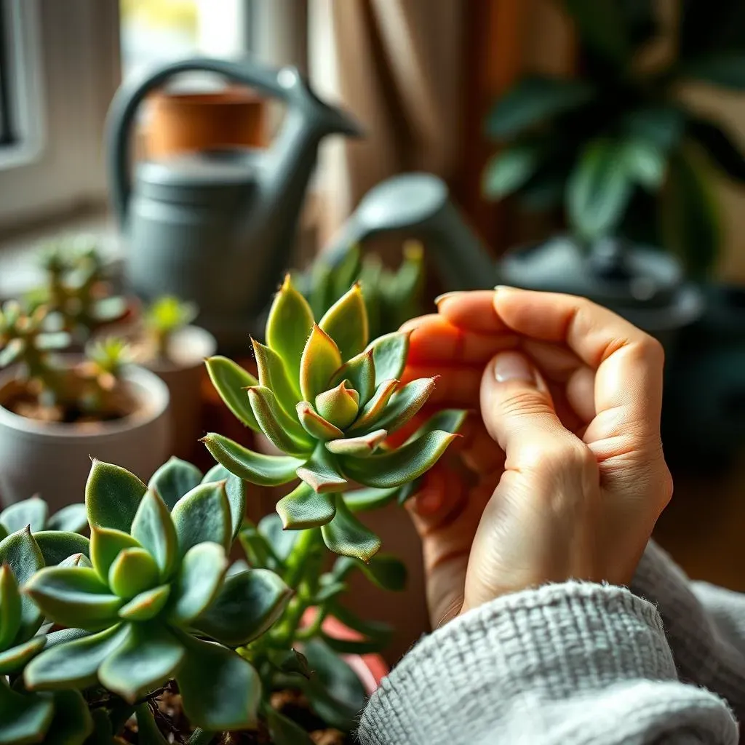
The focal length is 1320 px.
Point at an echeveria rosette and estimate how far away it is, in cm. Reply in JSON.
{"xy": [327, 415], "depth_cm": 58.1}
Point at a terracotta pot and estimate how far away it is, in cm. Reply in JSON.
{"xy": [204, 121], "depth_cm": 113.2}
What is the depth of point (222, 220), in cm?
94.9
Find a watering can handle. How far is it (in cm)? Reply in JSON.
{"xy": [158, 78], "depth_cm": 96.9}
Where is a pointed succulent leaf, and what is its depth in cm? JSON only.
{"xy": [289, 328], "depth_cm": 61.2}
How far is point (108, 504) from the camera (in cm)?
56.7
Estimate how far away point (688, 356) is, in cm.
128.4
